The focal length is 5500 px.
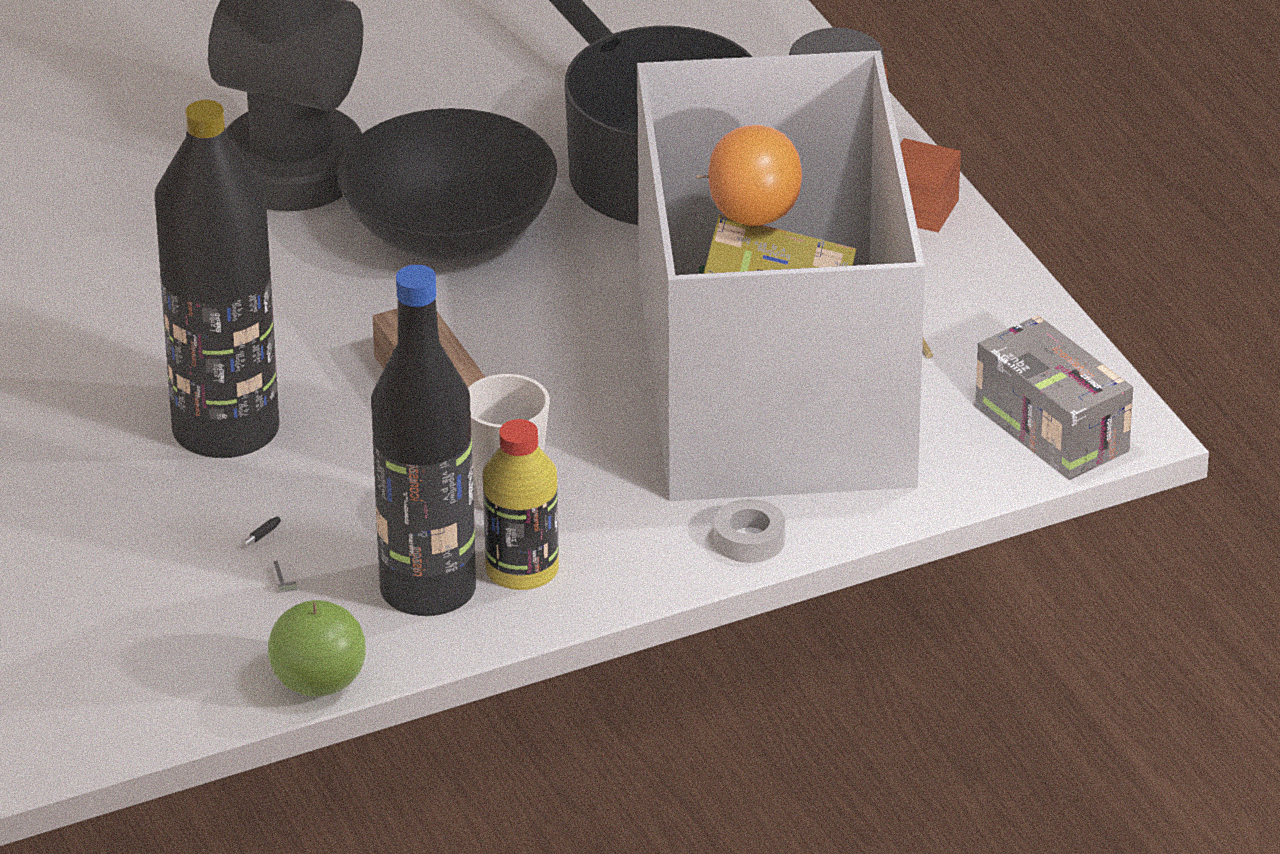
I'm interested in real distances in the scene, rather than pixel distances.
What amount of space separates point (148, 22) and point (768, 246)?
0.754 m

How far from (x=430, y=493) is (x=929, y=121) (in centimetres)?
195.1

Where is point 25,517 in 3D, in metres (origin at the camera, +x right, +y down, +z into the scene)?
(-0.490, 0.072, 4.388)

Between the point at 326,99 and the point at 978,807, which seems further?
the point at 978,807

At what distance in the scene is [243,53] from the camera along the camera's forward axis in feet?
15.236

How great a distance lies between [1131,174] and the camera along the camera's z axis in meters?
5.982

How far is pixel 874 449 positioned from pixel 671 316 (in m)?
0.216

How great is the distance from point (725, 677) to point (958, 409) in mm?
890

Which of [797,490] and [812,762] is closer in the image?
[797,490]

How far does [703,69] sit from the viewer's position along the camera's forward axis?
177.24 inches

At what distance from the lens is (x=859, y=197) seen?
459.4cm

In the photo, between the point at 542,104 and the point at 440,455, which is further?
the point at 542,104

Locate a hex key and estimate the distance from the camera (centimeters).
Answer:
(281, 579), 431.5 centimeters

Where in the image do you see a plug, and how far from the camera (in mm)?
(262,531), 4361 mm

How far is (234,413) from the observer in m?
4.421

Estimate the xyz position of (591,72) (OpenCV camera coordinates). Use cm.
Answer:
(-4.2, -30.7, 475.7)

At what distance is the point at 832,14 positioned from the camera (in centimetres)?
623.3

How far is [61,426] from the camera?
14.702 ft

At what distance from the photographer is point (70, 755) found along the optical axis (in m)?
4.162
